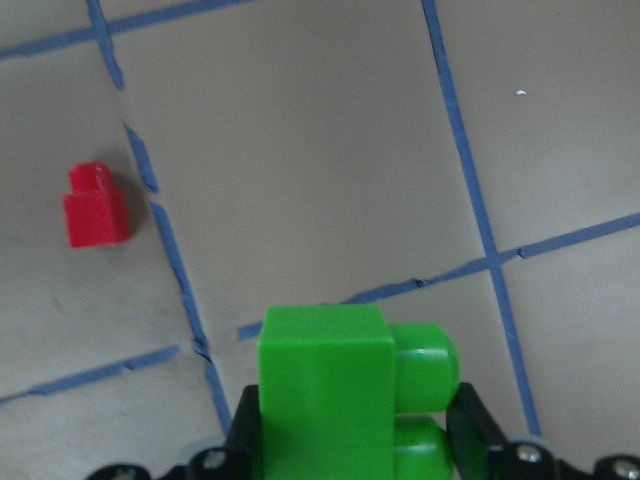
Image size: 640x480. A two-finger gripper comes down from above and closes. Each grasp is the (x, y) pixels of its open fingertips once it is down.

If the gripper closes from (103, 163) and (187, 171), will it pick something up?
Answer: No

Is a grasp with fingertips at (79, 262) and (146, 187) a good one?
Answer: Yes

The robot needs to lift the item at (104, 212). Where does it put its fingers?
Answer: [[60, 204], [145, 211]]

